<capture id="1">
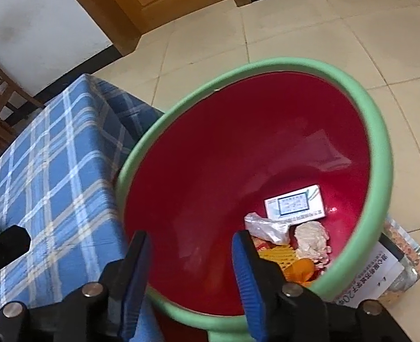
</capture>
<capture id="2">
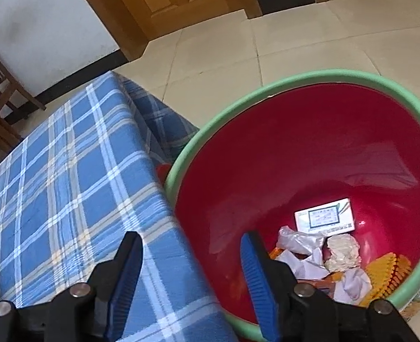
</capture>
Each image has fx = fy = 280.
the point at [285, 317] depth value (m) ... 0.072
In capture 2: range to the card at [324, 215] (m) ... 0.390
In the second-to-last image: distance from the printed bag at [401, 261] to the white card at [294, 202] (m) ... 0.189
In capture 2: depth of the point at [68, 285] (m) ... 0.189
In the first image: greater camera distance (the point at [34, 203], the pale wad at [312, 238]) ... pale wad at [312, 238]
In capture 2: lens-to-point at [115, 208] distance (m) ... 0.218
